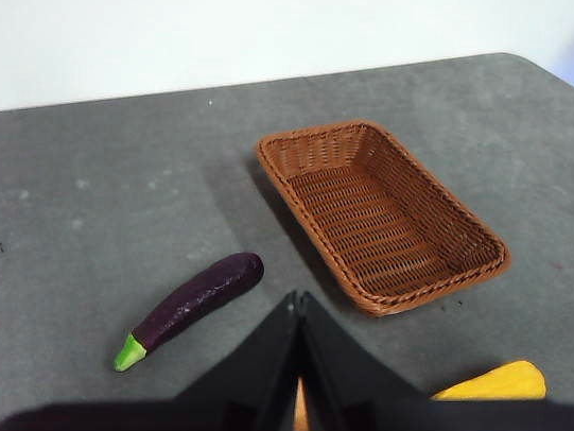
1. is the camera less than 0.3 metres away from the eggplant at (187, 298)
No.
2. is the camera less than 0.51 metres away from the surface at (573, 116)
No.
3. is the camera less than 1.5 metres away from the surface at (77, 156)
Yes.
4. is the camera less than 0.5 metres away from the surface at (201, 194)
No.
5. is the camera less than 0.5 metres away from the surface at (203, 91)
No.
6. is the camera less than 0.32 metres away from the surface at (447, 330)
No.
